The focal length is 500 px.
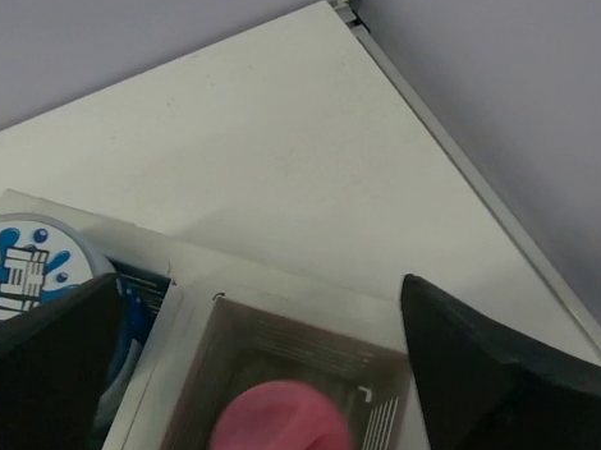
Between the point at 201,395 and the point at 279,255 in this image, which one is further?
the point at 279,255

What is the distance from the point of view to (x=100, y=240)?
0.635 ft

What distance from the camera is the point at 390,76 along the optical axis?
0.407 metres

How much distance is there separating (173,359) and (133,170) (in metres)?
0.214

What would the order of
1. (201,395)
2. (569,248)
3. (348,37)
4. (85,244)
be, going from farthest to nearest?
(348,37), (569,248), (201,395), (85,244)

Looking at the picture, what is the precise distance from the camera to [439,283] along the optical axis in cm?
32.2

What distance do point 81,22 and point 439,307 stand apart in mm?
328

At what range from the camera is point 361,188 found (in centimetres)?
34.9

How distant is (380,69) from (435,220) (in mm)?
142

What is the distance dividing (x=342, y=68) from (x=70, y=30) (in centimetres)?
19.9

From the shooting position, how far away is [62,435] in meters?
0.110

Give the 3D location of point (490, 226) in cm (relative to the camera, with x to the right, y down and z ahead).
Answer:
(12.5, 0.1, 33.7)

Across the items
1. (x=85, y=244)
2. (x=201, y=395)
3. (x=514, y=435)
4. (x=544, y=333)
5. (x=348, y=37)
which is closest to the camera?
(x=514, y=435)

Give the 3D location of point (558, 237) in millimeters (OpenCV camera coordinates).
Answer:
(180, 8, 356)

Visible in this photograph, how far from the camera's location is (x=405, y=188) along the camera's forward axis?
34.9 cm

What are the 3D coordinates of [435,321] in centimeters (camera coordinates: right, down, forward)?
(3.2, 2.3, 11.9)

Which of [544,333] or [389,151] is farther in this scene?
[389,151]

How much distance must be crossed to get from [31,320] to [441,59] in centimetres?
36.6

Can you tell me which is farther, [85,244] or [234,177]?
[234,177]

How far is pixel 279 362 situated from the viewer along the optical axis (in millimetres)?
243

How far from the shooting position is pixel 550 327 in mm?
310

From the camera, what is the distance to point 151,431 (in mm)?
164

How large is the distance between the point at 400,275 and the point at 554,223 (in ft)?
0.403
